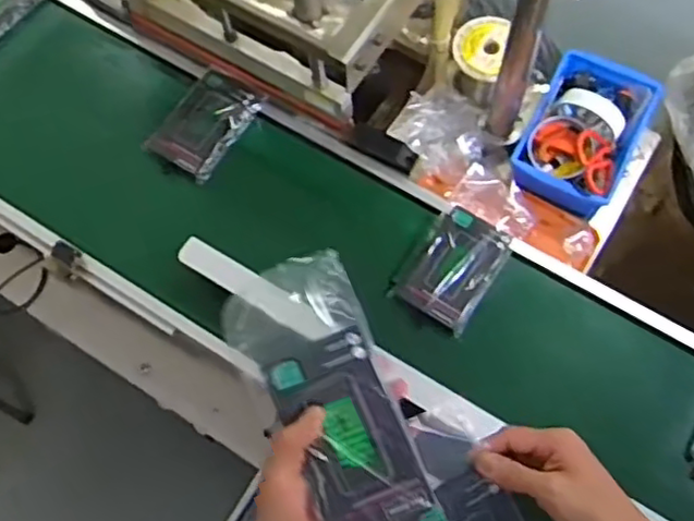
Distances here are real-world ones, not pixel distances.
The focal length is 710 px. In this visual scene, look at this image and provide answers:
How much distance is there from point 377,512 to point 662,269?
84.4 centimetres

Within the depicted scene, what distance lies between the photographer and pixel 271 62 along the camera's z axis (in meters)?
0.844

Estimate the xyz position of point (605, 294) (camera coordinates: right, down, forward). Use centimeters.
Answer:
(29.0, 3.8, 79.3)

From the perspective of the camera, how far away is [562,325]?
0.783 metres

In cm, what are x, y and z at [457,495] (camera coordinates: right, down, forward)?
(8.3, 17.7, 54.0)

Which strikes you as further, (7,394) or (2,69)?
(7,394)

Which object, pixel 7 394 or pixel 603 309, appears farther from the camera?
pixel 7 394

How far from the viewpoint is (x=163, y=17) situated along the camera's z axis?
2.937 feet

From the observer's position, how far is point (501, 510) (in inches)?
21.31

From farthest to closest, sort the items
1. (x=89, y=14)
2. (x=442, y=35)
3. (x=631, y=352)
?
(x=89, y=14) > (x=442, y=35) > (x=631, y=352)

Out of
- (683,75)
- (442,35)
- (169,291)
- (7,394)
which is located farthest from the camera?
(7,394)

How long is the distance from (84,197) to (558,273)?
0.756m

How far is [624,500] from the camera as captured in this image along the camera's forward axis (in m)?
0.495

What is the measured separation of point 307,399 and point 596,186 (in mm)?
533

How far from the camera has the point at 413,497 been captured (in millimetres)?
488

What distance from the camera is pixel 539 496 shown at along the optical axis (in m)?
0.507

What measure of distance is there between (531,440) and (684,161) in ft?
2.437

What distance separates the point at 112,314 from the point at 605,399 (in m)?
0.582

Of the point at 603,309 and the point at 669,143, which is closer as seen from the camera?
the point at 603,309

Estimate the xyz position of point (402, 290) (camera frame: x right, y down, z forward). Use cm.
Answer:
(6.2, 3.3, 78.9)

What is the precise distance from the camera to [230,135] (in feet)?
2.868

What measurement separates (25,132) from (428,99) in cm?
62.3

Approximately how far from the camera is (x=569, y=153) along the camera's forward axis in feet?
2.956
